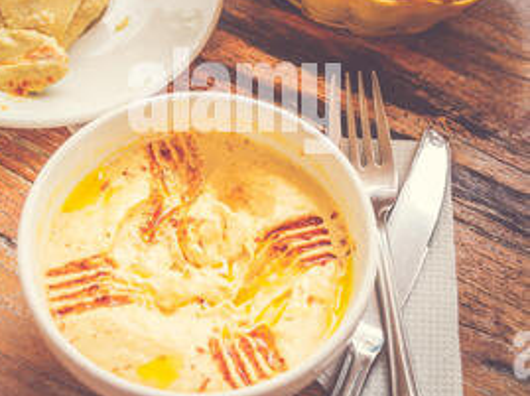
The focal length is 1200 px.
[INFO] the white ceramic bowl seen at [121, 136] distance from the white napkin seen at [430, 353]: 6 in
